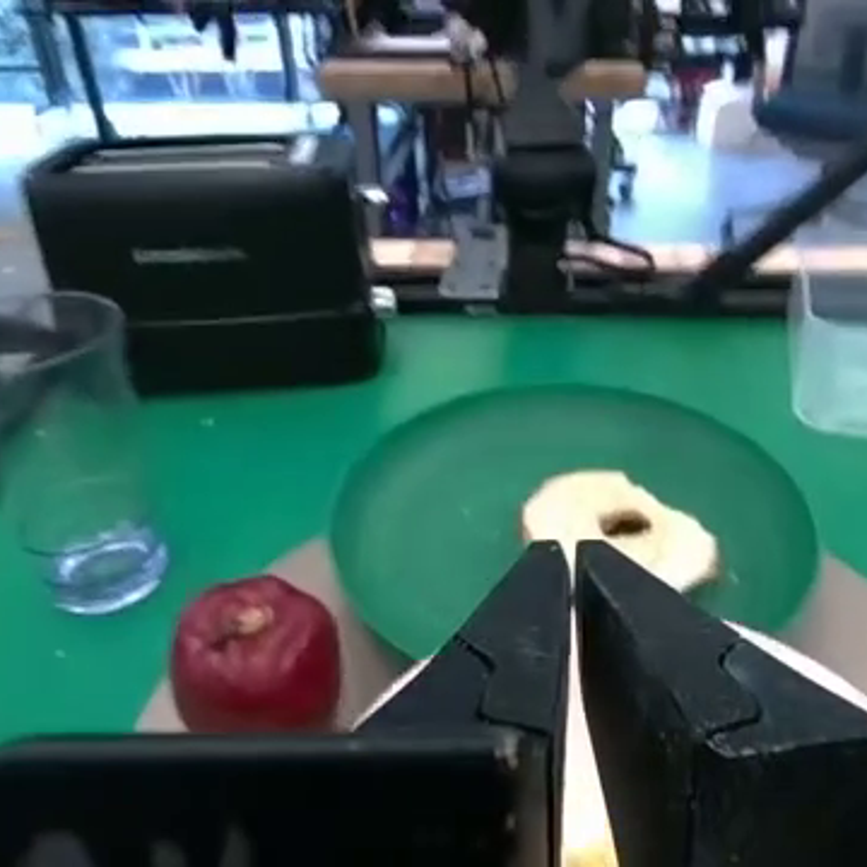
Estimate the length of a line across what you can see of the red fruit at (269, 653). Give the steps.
True size ≈ 6.1 cm
Edge pixels: (172, 653), (338, 653)
Apparent size = 338 − 172 = 166 px
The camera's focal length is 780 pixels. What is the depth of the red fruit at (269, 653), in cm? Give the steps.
Depth = focal length × true size / apparent size = 780 × 6.1 / 166 = 28.7 cm
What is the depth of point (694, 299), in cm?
68.8
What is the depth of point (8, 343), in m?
0.36
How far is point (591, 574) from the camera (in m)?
0.09
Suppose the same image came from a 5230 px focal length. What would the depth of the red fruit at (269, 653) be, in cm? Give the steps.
Depth = focal length × true size / apparent size = 5230 × 6.1 / 166 = 192.2 cm
